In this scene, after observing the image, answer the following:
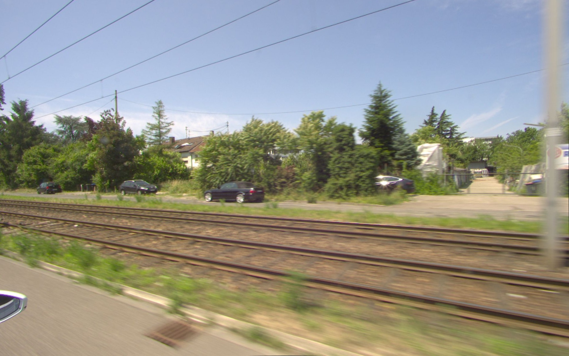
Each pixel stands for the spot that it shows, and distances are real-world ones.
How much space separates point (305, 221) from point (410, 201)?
1005 cm

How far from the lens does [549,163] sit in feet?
15.7

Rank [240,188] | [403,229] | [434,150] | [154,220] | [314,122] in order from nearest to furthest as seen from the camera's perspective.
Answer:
[403,229] → [154,220] → [240,188] → [314,122] → [434,150]

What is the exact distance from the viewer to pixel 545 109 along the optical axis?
186 inches

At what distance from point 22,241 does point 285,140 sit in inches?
622

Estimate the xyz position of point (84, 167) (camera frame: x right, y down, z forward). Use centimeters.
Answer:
(-2666, -201, 3863)

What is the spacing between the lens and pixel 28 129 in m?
50.5

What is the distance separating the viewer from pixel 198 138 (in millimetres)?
64653

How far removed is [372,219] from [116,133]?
1284 inches

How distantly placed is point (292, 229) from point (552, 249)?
5.55m

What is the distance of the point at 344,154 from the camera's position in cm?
1805

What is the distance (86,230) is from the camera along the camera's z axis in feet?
30.3

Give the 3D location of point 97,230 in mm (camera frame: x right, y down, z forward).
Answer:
(-6112, 1462, 9491)

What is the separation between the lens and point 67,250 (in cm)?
630

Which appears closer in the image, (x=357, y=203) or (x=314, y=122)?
(x=357, y=203)

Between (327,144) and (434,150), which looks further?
(434,150)

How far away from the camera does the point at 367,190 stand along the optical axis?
1741cm

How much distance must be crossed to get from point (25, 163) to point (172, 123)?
23.1 meters

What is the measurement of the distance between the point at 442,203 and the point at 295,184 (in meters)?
8.93

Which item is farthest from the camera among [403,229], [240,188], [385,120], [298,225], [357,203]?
[385,120]

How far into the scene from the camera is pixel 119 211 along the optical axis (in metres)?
14.5

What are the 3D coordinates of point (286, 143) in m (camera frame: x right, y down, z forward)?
(0.08, -2.75, 20.75)

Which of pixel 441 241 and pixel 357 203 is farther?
pixel 357 203
